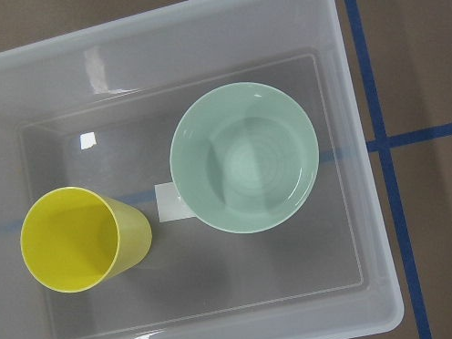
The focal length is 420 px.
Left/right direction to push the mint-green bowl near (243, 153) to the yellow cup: left.
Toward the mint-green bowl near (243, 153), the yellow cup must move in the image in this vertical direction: up.
